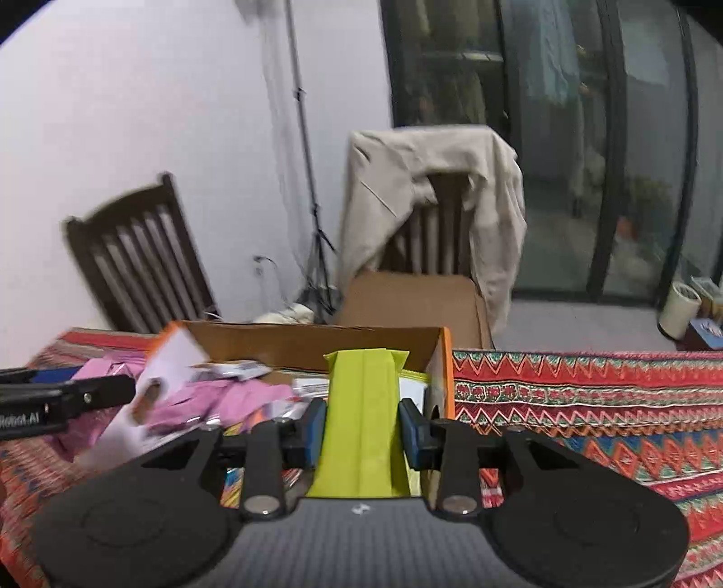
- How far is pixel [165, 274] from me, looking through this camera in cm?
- 85.3 cm
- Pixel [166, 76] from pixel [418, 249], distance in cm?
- 101.8 cm
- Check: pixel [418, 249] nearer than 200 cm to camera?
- Yes
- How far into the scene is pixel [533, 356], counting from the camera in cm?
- 37.0 cm
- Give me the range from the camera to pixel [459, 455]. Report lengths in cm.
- 7.7 cm
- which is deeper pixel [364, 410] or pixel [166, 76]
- Pixel [166, 76]
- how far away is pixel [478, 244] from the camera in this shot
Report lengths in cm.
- 92.5 cm
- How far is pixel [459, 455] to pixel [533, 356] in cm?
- 34.5 cm
